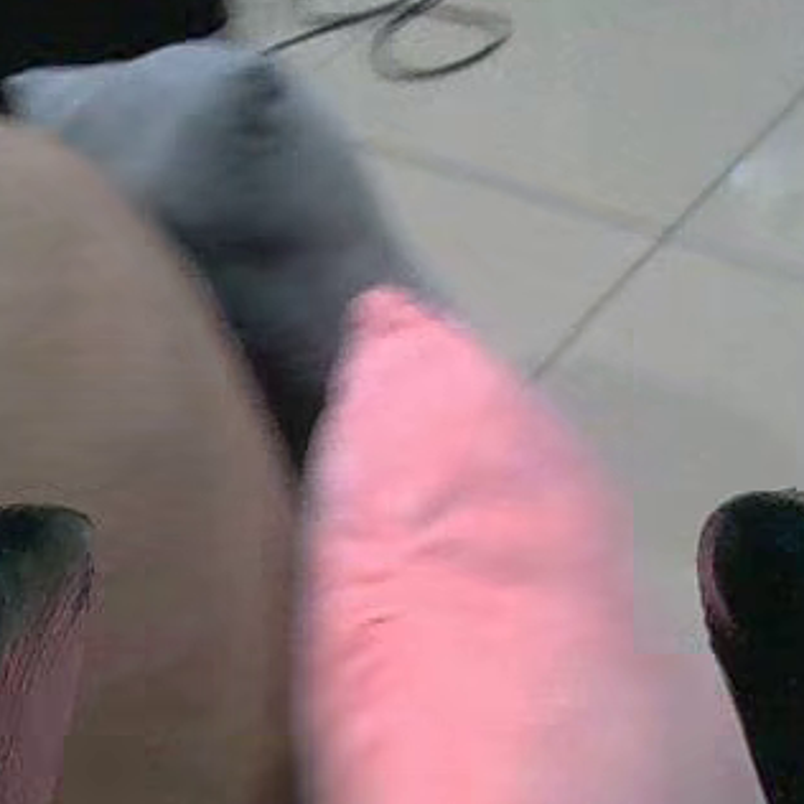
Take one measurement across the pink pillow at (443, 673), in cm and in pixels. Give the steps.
Actual size ≈ 12.0 cm
Opposite edges: (298, 689), (639, 653)
Size in the image = √((639 − 298)² + (689 − 653)²) = 343 px
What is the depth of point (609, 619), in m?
0.37
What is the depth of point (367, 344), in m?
0.43
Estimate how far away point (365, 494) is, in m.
0.39
